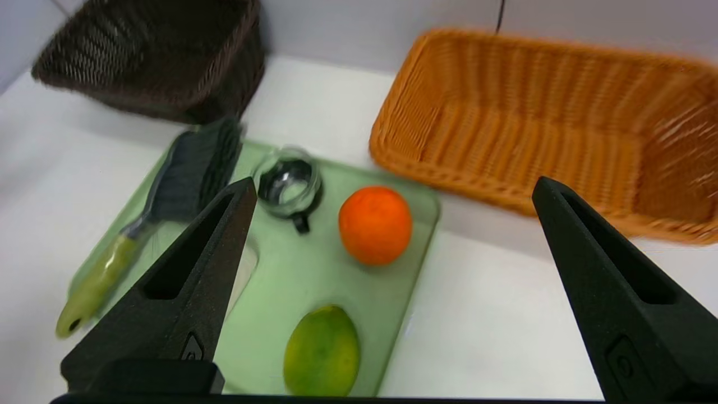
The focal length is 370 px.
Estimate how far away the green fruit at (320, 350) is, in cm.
31.0
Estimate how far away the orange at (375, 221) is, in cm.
34.7
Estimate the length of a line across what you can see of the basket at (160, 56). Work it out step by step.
Actual span ≈ 29.7 cm
Opposite edges: (36, 61), (263, 61)
Span in the image = 263 - 36 = 227 px
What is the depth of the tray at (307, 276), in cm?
40.1
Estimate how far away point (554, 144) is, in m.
0.415
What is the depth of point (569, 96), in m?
0.401
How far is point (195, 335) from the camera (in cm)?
8.1
